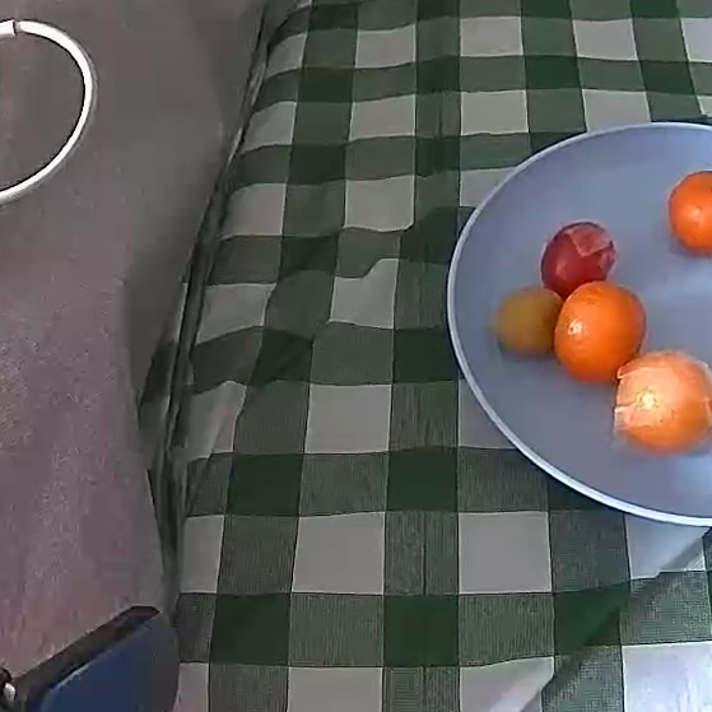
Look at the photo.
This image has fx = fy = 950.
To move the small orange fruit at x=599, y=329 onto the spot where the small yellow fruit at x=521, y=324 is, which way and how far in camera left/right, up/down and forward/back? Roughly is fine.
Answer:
Left by 3 cm, up by 0 cm and forward by 2 cm.
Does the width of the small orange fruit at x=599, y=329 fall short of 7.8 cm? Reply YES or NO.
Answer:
YES.
